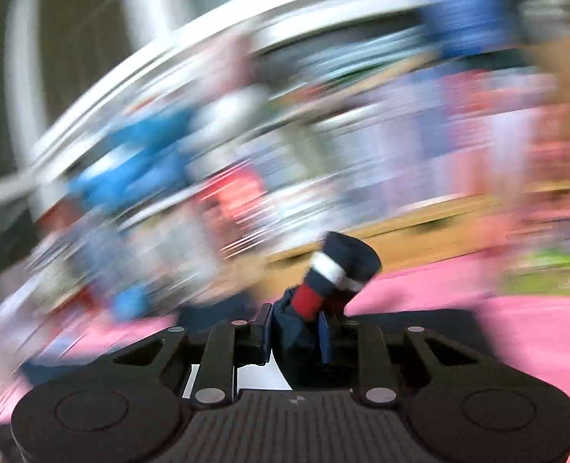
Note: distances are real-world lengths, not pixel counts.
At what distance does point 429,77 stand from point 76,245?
812 millimetres

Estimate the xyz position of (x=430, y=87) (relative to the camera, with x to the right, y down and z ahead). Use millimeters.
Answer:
(233, -237, 393)

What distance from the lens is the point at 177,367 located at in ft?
0.24

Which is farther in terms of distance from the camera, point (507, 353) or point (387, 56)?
point (387, 56)

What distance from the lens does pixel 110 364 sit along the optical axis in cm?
6.2

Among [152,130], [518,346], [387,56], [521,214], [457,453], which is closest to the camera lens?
[457,453]

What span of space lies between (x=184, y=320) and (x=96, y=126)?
1.456 ft

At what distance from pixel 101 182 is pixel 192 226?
9.28 inches

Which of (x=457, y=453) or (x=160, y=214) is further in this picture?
(x=160, y=214)

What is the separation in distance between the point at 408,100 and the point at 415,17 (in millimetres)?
193

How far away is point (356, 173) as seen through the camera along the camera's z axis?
0.45 metres

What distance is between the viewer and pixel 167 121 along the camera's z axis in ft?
1.68

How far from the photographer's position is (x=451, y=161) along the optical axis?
423mm

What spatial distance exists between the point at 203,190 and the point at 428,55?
47.3 cm

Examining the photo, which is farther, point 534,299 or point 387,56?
point 387,56

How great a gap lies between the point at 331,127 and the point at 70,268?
26.21 inches

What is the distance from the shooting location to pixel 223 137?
1.724 feet

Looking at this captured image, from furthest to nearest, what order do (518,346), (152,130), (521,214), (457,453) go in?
(152,130)
(521,214)
(518,346)
(457,453)

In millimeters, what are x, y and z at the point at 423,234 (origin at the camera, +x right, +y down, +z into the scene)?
(217, 4, 426)

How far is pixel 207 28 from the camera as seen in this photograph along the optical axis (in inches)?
21.01

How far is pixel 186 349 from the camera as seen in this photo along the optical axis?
0.08 m

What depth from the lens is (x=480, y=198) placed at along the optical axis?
390 mm

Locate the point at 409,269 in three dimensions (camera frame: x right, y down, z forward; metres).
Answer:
(0.187, 0.056, 0.412)
